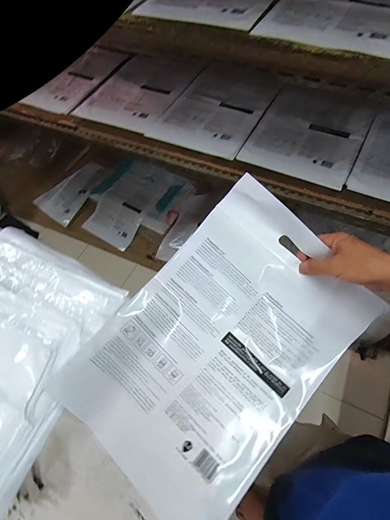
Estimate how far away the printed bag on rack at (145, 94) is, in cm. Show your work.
Edges: (71, 114), (203, 65)
Physical span ≈ 50.1 cm
Span in pixels = √((203 − 71)² + (114 − 65)²) = 141 px
Focal length ≈ 310 px
Depth = focal length × physical span / span in pixels = 310 × 50.1 / 141 = 110.1 cm
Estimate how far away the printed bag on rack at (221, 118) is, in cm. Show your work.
Edges: (145, 135), (279, 84)
Physical span ≈ 47.3 cm
Span in pixels = √((279 − 145)² + (135 − 84)²) = 143 px
Depth = focal length × physical span / span in pixels = 310 × 47.3 / 143 = 102.5 cm
